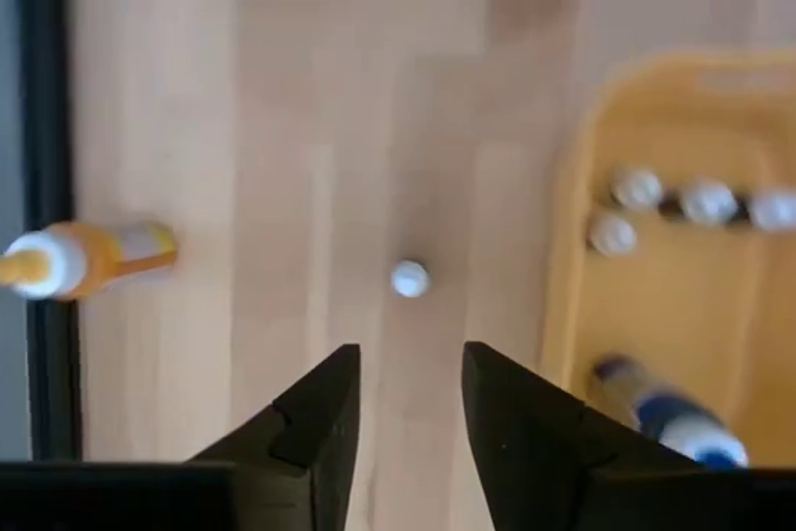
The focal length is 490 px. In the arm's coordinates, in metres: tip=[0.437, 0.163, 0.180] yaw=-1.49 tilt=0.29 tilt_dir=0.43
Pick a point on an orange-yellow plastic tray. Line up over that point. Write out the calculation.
Orange-yellow plastic tray: at (719, 304)
Spot straight below the gripper: (421, 295)
Offset right in the image ≈ 0.170 m
Offset up in the image ≈ -0.009 m
Image right, in the arm's axes = (cos(yaw), sin(yaw)) = (cos(-1.49), sin(-1.49)) = (0.081, -0.997)
Image up, in the arm's axes = (-sin(yaw), cos(yaw)) = (0.997, 0.081)
Move = offset right × image right + offset up × image up = 0.170 × (0.081, -0.997) + (-0.009) × (0.997, 0.081) = (0.005, -0.170) m
New position = tip + move = (0.437, 0.163) + (0.005, -0.170) = (0.442, -0.007) m
Length of the move = √(0.005² + (-0.170)²) = 0.170 m
Lined up to begin with (within 0.02 m)? 0.170 ≥ 0.02, so no
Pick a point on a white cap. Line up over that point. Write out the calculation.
White cap: at (780, 207)
Spot straight below the gripper: (421, 295)
Offset right in the image ≈ 0.174 m
Offset up in the image ≈ 0.043 m
Image right, in the arm's axes = (cos(yaw), sin(yaw)) = (cos(-1.49), sin(-1.49)) = (0.081, -0.997)
Image up, in the arm's axes = (-sin(yaw), cos(yaw)) = (0.997, 0.081)
Move = offset right × image right + offset up × image up = 0.174 × (0.081, -0.997) + 0.043 × (0.997, 0.081) = (0.057, -0.170) m
New position = tip + move = (0.437, 0.163) + (0.057, -0.170) = (0.494, -0.007) m
Length of the move = √(0.057² + (-0.170)²) = 0.179 m
Lined up to begin with (within 0.02 m)? 0.179 ≥ 0.02, so no
